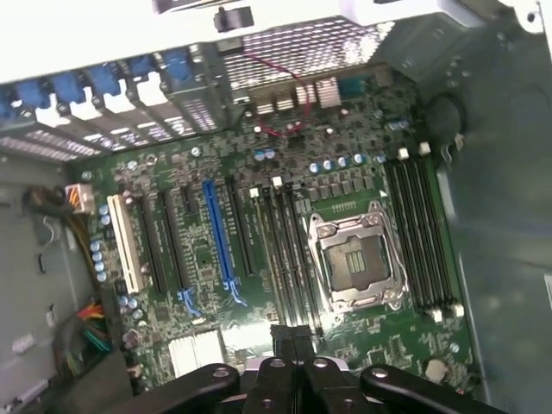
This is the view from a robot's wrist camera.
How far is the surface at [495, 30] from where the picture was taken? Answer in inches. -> The camera is 7.5 inches from the surface at [495, 30].
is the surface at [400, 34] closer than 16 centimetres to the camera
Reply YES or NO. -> NO
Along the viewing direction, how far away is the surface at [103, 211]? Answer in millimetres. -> 299 millimetres or so.
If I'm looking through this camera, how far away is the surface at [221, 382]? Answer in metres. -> Looks like 0.088 metres.
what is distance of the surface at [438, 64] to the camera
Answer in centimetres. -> That's 23.4 centimetres.
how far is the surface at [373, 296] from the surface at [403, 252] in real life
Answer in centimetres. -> roughly 4.9 centimetres
